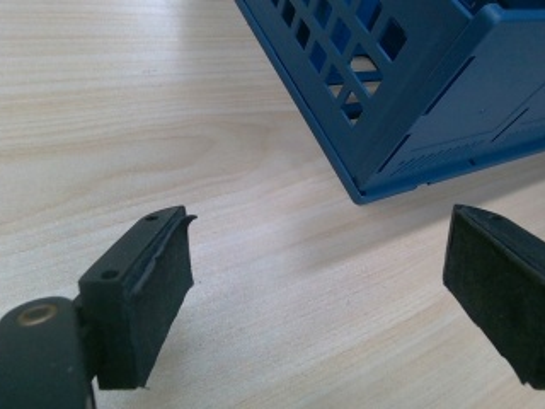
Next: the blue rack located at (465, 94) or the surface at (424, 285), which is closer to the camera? It looks like the blue rack located at (465, 94) is nearer.
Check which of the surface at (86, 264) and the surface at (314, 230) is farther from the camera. Looks like the surface at (314, 230).
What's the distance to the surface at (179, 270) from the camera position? 0.090m, roughly.
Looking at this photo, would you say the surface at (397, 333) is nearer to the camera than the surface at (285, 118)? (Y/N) Y
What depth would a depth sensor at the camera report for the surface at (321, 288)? Approximately 0.150m.
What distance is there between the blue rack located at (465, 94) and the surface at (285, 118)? 0.090m or so.
